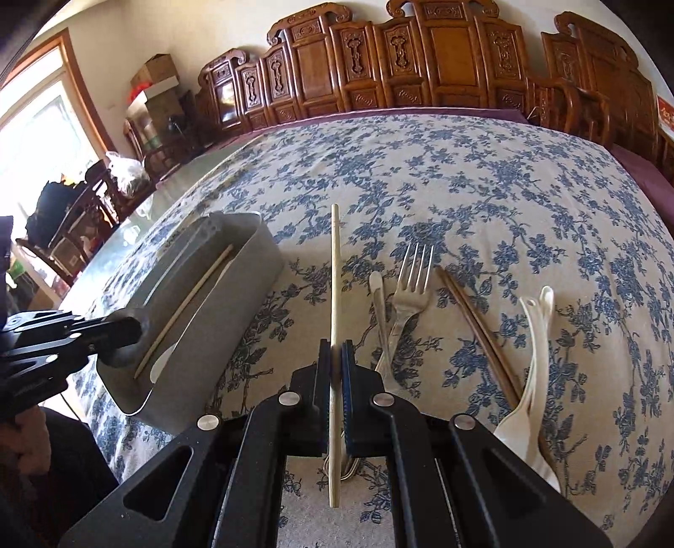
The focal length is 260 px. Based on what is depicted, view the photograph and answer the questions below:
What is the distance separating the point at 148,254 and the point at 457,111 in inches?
44.97

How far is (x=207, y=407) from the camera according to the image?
6.70 inches

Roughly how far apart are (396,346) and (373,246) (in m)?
0.10

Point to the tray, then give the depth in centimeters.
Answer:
[253, 270], 20.9 centimeters

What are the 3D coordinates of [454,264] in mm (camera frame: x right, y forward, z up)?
(99, 200, 17)

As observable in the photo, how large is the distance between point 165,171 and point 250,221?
68.93 inches

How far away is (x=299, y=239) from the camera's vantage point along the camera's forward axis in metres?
0.27

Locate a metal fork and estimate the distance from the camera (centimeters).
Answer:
[411, 291], 19.4 centimeters

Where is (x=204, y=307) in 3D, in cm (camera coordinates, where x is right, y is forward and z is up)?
(-9.2, 16.6, -1.6)

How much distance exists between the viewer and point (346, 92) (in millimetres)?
1039

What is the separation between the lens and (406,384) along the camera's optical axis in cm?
15.0

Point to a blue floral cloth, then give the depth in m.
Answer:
(485, 190), 0.251 m

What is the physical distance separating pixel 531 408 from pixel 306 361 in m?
0.15

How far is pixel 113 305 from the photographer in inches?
12.39

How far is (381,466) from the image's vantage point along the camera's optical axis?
0.396 ft

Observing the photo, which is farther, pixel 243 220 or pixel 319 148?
pixel 319 148

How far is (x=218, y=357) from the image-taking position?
0.18 m

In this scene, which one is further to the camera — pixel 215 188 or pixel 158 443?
pixel 215 188

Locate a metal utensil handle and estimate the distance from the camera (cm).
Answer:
[379,308], 19.3 cm

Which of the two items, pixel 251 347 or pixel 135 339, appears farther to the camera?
pixel 251 347

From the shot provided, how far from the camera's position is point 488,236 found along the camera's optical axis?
209mm

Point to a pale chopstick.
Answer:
(335, 278)
